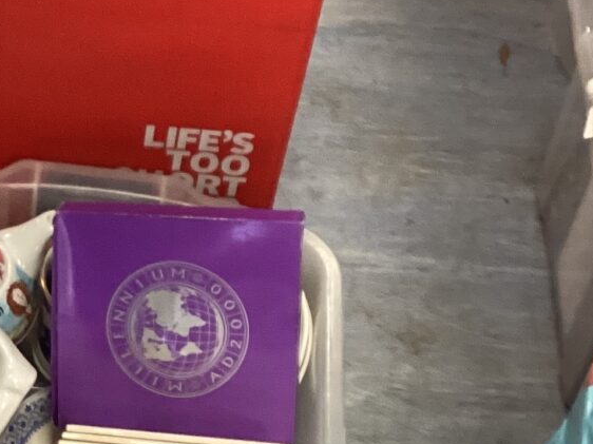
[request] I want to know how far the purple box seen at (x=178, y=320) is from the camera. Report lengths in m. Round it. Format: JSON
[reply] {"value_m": 1.7}
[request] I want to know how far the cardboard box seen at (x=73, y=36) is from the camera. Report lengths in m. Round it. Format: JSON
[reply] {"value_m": 1.7}
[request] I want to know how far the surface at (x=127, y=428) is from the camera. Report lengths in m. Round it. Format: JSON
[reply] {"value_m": 1.7}
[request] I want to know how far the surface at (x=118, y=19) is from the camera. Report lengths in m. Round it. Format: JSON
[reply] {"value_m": 1.7}
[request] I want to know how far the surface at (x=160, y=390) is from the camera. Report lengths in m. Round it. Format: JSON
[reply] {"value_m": 1.7}
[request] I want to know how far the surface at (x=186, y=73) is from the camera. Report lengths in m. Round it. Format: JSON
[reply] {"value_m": 1.8}
